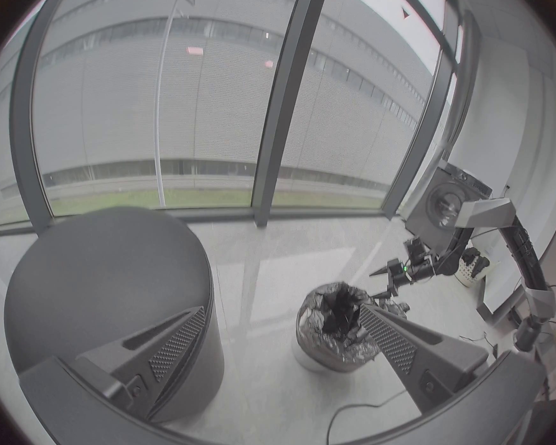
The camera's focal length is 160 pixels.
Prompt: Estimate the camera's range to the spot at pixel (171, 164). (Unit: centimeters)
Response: Roughly 74.3 cm

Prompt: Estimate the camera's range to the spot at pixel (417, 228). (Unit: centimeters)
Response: Roughly 138.0 cm

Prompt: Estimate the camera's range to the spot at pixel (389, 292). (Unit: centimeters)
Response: Roughly 38.0 cm

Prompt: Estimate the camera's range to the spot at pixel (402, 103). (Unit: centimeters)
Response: Roughly 94.1 cm

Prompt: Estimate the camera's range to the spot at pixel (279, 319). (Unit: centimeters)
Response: Roughly 56.4 cm

